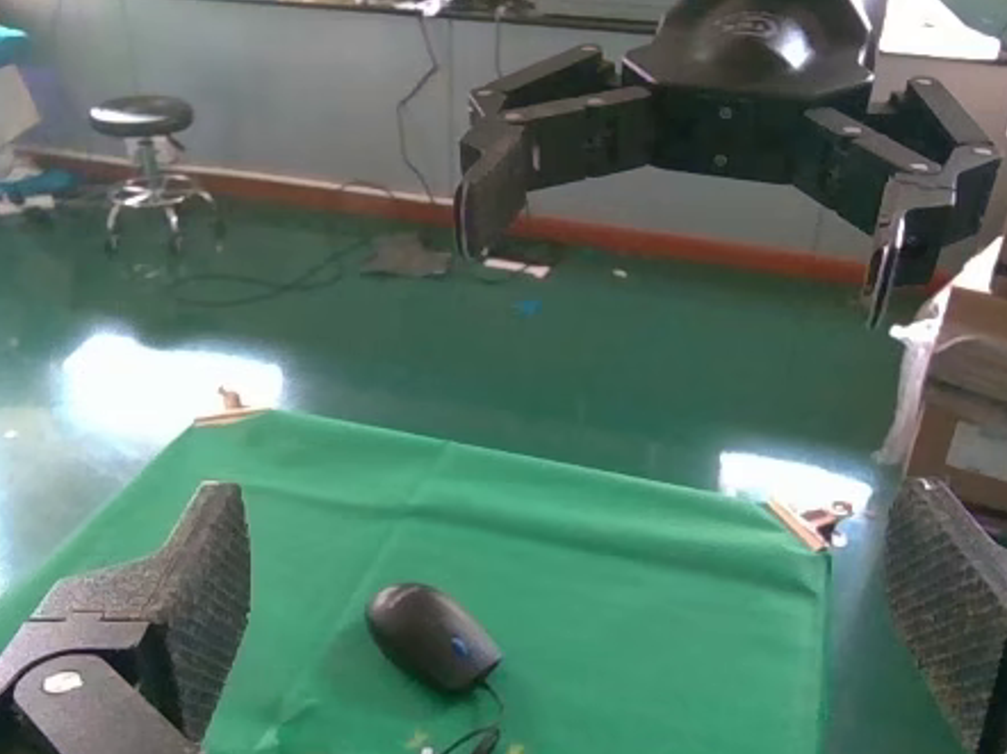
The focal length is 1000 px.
Ignore everything else; how wide is the black mouse?
6.2 centimeters.
How far does the black mouse lie from the point of view of this shot?
71.9 centimeters.
